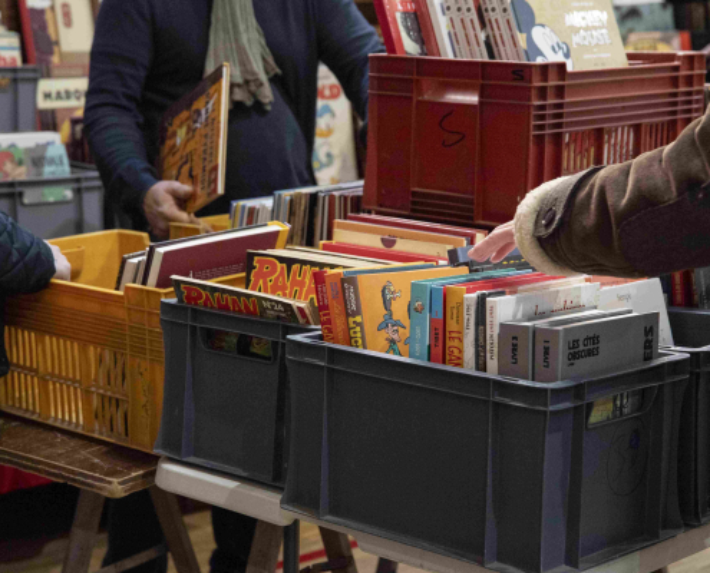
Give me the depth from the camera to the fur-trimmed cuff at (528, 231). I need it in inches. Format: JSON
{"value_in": 89.5}
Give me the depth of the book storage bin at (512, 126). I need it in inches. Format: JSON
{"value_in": 109.2}
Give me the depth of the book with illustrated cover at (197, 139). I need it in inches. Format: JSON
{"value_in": 130.6}
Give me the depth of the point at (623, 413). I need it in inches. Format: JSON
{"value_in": 91.6}
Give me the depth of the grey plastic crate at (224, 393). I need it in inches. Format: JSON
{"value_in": 103.7}
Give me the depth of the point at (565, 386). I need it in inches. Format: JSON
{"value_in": 87.7}
